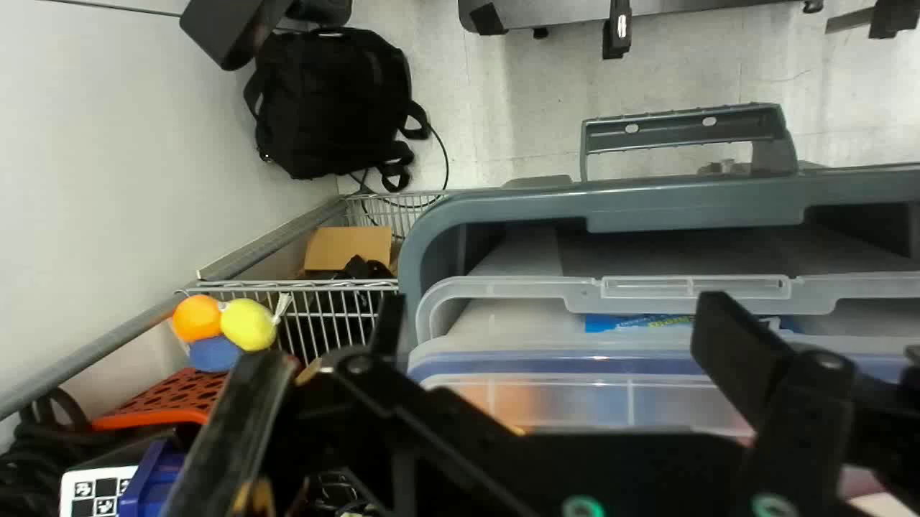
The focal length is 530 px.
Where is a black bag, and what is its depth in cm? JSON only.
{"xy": [330, 81], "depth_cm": 111.2}
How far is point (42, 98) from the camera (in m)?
0.698
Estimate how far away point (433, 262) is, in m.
0.422
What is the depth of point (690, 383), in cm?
30.3
